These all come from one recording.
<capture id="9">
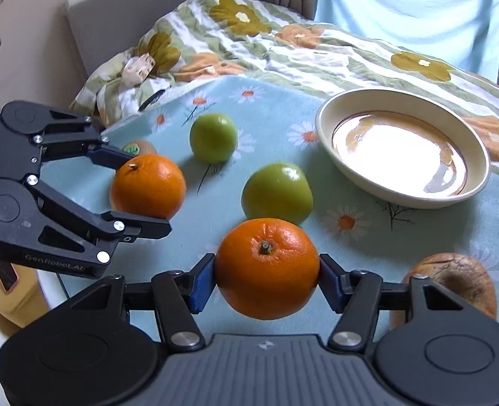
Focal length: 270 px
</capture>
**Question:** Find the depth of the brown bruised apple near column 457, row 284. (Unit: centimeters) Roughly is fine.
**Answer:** 12

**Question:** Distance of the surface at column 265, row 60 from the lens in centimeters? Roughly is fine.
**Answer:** 98

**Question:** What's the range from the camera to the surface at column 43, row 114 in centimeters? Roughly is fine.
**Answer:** 16

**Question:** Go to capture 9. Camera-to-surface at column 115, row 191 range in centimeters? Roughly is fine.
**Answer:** 18

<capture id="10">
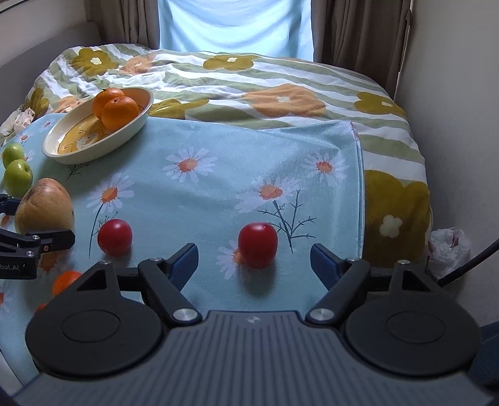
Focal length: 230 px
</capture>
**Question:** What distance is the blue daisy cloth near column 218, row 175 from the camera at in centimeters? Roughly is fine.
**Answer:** 24

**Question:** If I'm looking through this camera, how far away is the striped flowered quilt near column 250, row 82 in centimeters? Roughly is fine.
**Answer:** 87

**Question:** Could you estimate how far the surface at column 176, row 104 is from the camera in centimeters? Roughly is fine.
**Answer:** 75

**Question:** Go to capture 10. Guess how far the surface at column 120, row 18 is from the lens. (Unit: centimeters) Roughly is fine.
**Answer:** 113

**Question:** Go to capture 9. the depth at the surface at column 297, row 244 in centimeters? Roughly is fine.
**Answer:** 12

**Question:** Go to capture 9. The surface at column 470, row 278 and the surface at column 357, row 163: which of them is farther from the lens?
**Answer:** surface at column 357, row 163

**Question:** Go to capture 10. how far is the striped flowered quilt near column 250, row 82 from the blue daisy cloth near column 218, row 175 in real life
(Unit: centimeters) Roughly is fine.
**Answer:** 75

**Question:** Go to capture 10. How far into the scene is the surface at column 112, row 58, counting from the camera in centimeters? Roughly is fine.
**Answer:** 112

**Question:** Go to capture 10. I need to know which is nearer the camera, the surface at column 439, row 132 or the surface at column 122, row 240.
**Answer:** surface at column 122, row 240

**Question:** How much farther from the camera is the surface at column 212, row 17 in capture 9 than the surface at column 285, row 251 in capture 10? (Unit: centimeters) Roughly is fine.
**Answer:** 89

